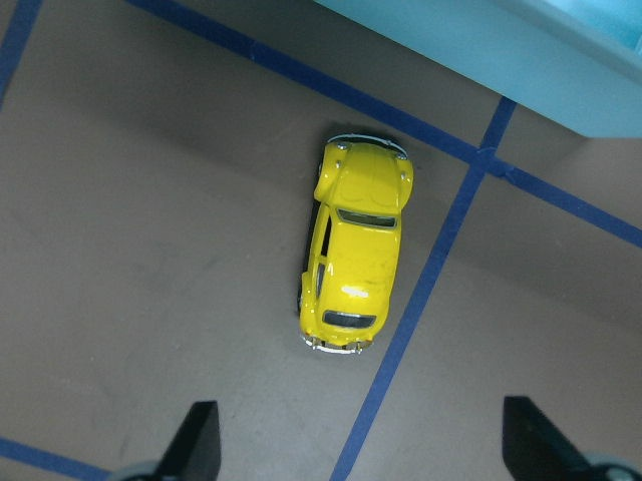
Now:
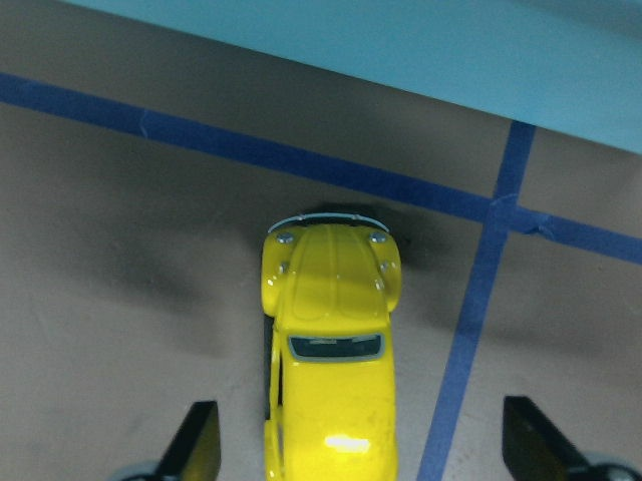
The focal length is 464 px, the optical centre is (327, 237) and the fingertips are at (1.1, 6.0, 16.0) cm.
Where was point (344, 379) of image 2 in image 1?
[369, 238]
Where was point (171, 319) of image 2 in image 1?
[247, 191]
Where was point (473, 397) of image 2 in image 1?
[442, 283]
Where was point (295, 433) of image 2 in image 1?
[334, 267]
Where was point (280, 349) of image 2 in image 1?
[329, 216]
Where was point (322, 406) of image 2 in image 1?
[354, 252]
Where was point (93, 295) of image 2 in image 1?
[197, 166]
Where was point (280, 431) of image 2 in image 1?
[321, 270]
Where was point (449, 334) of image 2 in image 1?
[434, 237]
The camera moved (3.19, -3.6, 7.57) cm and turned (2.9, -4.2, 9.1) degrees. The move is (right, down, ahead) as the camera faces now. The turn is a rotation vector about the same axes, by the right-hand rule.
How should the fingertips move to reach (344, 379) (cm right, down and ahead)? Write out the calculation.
Same point in image 1: (369, 238)
Lens distortion: small
With the camera's turn undone = (369, 238) rotated by (-2.9, 4.2, -9.1) degrees = (405, 252)
Parallax in y = 252 - 379 = -127 px
Pixels from centre = 252 - 237 = 15 px
Depth = (focal length · move down - pixels from centre · move ahead) / parallax = (464 · (-3.6) - 15 · 7.57) / (-127) = (-1670.4 - 113.55) / (-127) = -1783.95 / (-127) = 14.0 cm
Right of the camera = (x - centre x) · depth / focal length = (344 - 327) · 14.0 / 464 = 0.5 cm
Down from the camera = (y - centre y) · depth / focal length = (379 - 237) · 14.0 / 464 = 4.3 cm
From the fingertips = (right, down, depth) - fingertips = (0.5, 4.3, 14.0) - (1.1, 6.0, 16.0) = (-0.6, -1.7, -2.0) cm
Between the fingers? no
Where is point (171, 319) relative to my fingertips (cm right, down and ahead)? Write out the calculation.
Same point in image 1: (247, 191)
Lens distortion: small
With the camera's turn undone = (247, 191) rotated by (-2.9, 4.2, -9.1) degrees = (277, 225)
Parallax in x = 277 - 171 = 106 px
Pixels from centre = 277 - 327 = -50 px
Depth = (focal length · move right - pixels from centre · move ahead) / parallax = (464 · 3.19 - (-50) · 7.57) / 106 = (1480.16 - (-378.5)) / 106 = 1858.66 / 106 = 17.5 cm
Right of the camera = (x - centre x) · depth / focal length = (171 - 327) · 17.5 / 464 = -5.9 cm
Down from the camera = (y - centre y) · depth / focal length = (319 - 237) · 17.5 / 464 = 3.1 cm
From the fingertips = (right, down, depth) - fingertips = (-5.9, 3.1, 17.5) - (1.1, 6.0, 16.0) = (-7.0, -2.9, 1.5) cm
Between the fingers? no
